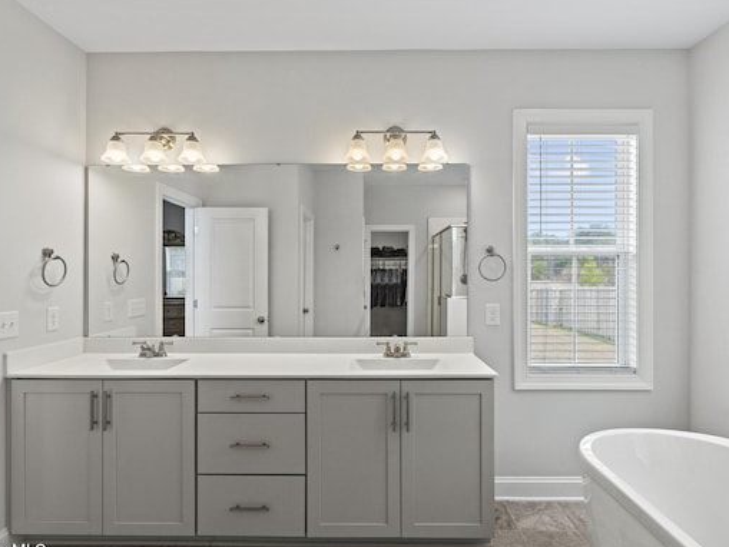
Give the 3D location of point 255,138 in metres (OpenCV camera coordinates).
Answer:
(-0.62, -0.77, 3.21)

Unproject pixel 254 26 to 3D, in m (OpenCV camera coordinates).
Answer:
(-0.56, -1.26, 2.86)

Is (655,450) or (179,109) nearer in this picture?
(655,450)

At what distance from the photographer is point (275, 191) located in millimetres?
3190

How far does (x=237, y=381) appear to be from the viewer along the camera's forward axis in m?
2.56

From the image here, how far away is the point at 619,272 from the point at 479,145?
1.10 meters

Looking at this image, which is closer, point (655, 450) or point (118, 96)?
point (655, 450)

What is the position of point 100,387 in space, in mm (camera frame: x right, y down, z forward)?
(-1197, 518, 2566)

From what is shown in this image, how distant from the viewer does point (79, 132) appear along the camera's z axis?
3163 millimetres

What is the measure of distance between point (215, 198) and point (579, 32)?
2154 mm

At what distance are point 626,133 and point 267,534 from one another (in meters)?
2.81

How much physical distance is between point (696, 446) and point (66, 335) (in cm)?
309

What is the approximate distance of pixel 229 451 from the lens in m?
2.55

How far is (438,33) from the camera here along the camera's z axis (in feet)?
9.57

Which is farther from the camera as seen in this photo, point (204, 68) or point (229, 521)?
point (204, 68)

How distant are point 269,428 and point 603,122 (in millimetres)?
2428

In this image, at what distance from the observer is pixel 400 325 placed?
3167 mm

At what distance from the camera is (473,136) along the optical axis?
316 cm

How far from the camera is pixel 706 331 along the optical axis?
2.96 metres

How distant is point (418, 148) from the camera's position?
125 inches

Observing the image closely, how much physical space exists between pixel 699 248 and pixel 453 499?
1.90m
